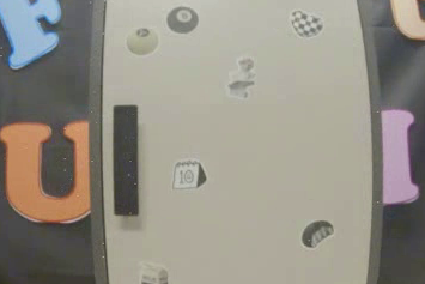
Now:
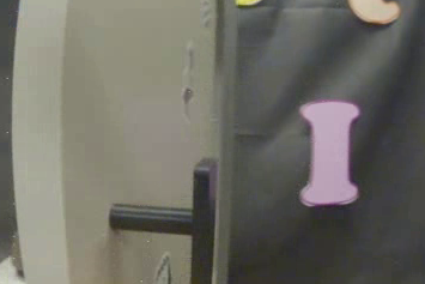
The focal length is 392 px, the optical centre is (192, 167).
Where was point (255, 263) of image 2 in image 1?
hidden
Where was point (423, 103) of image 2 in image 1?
out of view
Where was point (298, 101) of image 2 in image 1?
hidden
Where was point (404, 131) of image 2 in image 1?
out of view
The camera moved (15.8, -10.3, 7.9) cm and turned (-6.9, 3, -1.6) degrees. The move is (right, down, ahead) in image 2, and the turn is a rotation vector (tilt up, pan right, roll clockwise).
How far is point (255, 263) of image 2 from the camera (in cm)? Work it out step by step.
In image 1: hidden, so can't triangulate
Depth: about 97.6 cm
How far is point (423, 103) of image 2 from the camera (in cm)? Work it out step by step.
In image 1: out of view, so can't triangulate
Depth: about 90.6 cm
